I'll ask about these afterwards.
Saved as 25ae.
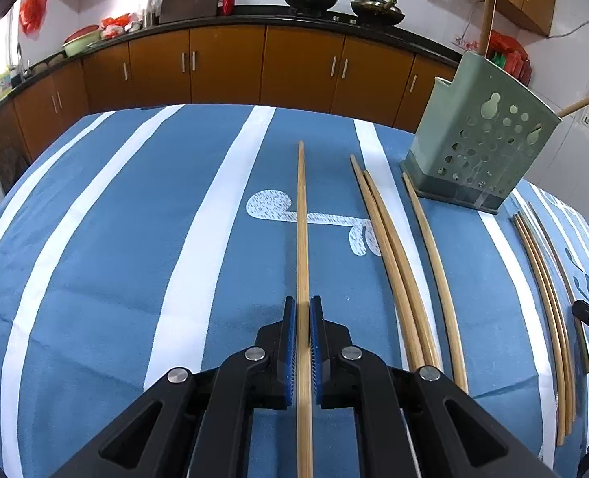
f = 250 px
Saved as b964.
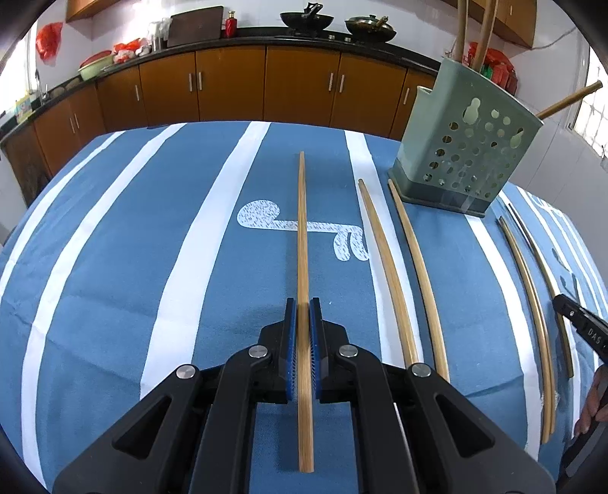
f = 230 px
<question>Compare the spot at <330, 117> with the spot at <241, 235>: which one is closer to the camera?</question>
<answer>spot at <241, 235></answer>
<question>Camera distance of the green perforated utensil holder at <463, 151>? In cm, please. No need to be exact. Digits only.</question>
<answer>16</answer>
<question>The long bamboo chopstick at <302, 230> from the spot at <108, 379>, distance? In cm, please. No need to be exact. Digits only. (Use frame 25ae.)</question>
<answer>15</answer>
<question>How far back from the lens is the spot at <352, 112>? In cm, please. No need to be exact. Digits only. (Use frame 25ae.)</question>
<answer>121</answer>
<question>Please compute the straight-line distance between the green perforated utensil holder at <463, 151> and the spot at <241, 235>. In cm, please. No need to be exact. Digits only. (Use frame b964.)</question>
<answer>20</answer>
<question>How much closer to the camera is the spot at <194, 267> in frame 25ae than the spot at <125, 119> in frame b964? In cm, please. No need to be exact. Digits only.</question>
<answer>87</answer>
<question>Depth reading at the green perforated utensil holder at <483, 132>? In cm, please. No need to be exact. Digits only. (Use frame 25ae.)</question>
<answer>15</answer>
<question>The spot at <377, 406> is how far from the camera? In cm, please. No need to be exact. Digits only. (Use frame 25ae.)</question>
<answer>5</answer>
